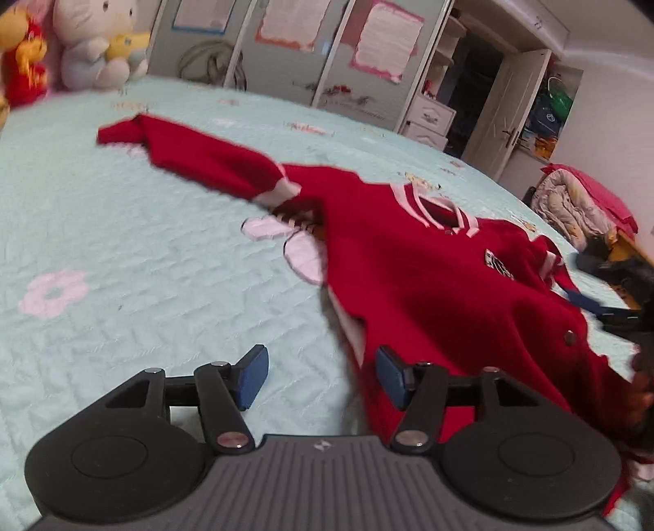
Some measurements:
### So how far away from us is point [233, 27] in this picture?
roughly 159.3 cm

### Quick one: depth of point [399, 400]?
roughly 9.9 cm

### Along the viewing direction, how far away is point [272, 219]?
roughly 28.2 cm

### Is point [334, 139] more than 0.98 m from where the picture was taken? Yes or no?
no

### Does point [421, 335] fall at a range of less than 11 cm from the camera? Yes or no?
no

